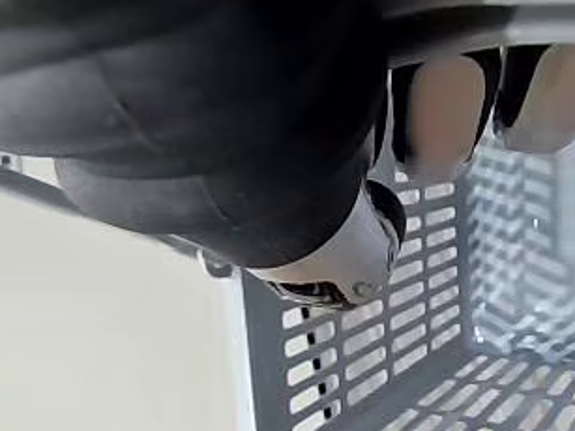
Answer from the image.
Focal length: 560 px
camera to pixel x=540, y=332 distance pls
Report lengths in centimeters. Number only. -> 34.1
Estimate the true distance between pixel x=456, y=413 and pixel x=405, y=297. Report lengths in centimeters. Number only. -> 7.6
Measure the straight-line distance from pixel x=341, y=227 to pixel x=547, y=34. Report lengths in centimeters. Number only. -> 3.8
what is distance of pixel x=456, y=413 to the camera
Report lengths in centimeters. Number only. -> 31.0
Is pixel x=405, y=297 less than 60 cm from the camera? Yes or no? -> Yes.
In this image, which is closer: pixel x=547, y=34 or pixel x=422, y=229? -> pixel x=547, y=34
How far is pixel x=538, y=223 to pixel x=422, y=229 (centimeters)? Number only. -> 7.0
